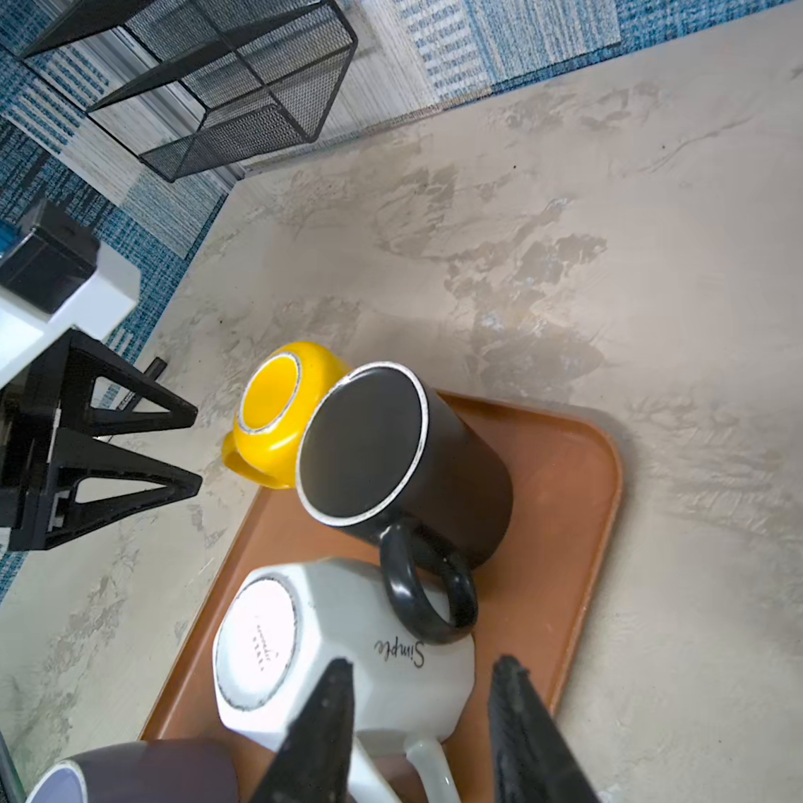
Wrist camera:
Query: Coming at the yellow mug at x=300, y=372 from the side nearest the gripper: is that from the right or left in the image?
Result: Right.
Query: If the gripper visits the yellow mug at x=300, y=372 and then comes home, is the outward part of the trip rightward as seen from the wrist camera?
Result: No.
